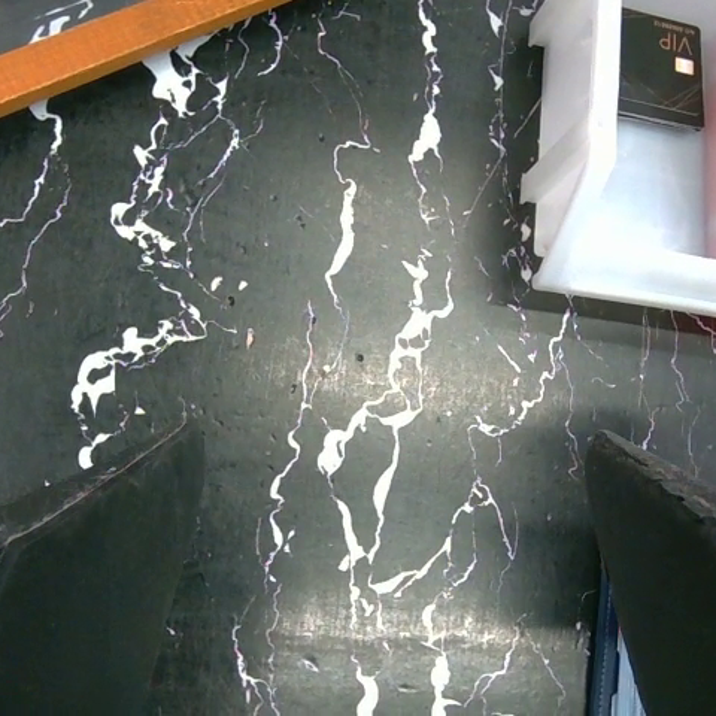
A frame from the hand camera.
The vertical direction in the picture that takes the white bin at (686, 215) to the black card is up.
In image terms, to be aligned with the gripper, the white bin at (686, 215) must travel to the left.
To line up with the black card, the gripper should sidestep right.
